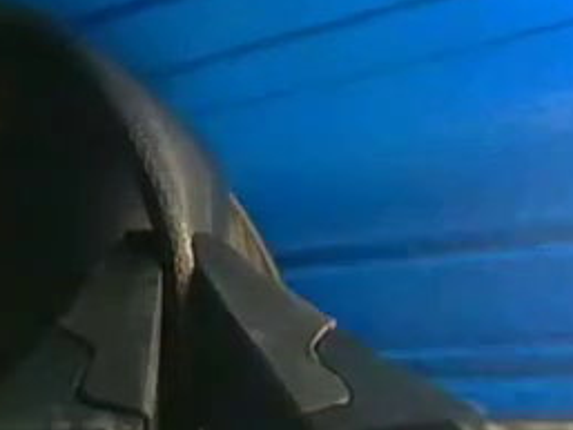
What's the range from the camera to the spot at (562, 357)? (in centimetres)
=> Maybe 18.8 cm.
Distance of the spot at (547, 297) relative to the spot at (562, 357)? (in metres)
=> 0.014 m
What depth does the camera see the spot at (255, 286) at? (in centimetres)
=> Close to 8.8 cm.
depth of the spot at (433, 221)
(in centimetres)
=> Somewhere near 18.4 cm.
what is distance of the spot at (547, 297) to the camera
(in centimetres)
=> 18.5 cm from the camera.
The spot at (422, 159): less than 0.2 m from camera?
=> yes
